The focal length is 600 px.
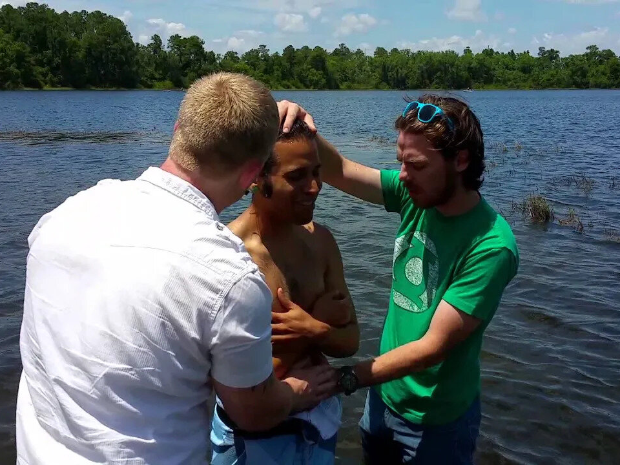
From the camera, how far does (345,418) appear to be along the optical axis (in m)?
6.49

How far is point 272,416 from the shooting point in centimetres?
223

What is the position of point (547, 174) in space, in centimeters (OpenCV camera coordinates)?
(832, -205, 2069)

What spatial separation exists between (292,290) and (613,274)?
30.6 ft

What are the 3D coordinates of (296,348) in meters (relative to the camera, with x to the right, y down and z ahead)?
(-0.06, 0.54, 2.84)

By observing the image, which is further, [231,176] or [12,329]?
[12,329]

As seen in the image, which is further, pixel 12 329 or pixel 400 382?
pixel 12 329

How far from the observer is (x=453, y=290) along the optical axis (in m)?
3.00

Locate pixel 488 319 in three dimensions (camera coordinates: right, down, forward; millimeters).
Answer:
(918, 447, 3053)

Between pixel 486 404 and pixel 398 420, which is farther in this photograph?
pixel 486 404

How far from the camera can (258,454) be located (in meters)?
2.68

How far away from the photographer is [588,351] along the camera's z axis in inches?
305

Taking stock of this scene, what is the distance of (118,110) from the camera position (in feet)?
191

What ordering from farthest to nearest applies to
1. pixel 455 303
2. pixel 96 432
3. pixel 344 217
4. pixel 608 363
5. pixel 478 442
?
pixel 344 217, pixel 608 363, pixel 478 442, pixel 455 303, pixel 96 432

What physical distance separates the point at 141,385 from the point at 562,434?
544 cm

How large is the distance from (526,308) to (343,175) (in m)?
6.23

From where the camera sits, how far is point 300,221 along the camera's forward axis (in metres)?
3.00

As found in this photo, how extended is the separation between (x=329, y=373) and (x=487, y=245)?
3.30 feet

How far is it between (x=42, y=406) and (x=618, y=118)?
5346 cm

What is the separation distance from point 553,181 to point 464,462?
17642 mm

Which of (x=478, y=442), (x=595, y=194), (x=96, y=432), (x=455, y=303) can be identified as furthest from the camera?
(x=595, y=194)

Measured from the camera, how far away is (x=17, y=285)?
10.3 meters

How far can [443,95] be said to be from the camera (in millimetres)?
3363
